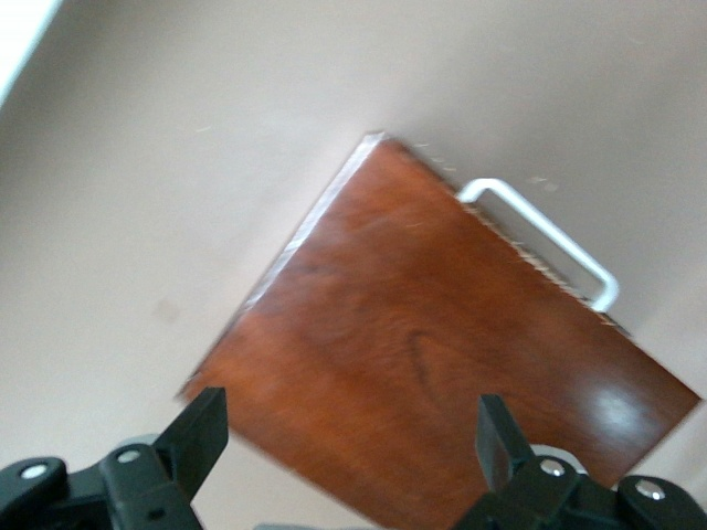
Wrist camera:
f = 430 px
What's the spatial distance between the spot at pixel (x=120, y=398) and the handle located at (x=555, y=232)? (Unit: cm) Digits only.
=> 60.1
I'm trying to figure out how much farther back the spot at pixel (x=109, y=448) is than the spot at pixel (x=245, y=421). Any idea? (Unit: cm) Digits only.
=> 24.8
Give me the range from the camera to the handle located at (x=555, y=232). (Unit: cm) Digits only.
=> 51.6
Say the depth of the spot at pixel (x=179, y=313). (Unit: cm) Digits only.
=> 54.3
